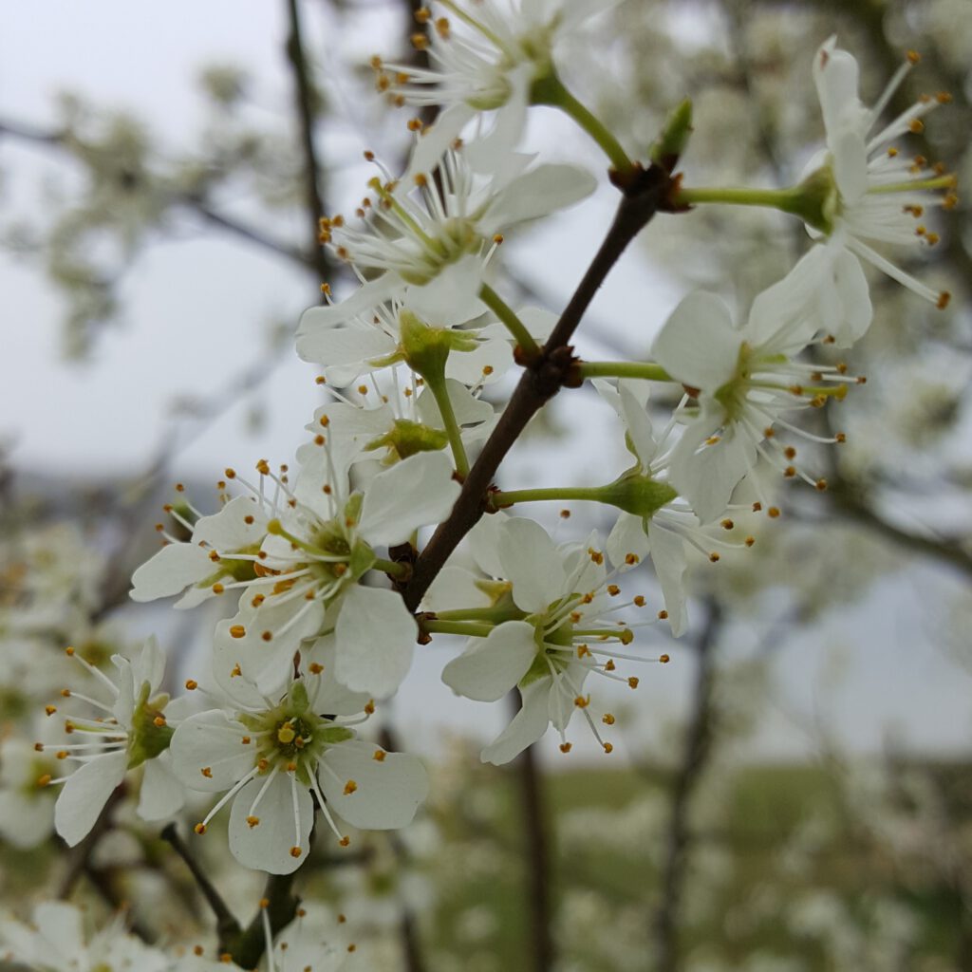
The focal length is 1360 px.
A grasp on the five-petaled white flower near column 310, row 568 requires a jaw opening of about 3cm.
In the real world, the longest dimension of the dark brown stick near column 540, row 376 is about 4cm.
